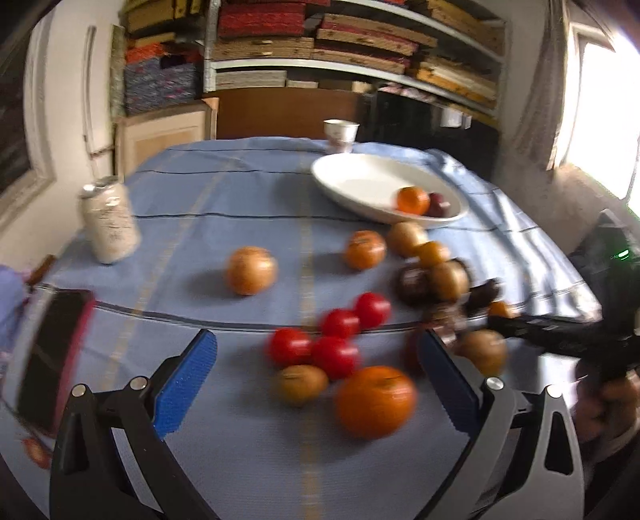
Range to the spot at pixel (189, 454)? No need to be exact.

approximately 4 inches

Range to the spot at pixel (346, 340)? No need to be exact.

approximately 6 inches

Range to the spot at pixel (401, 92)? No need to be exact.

approximately 46 inches

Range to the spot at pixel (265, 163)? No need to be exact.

approximately 19 inches

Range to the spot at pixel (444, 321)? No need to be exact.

approximately 7 inches

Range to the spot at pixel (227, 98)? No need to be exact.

approximately 42 inches

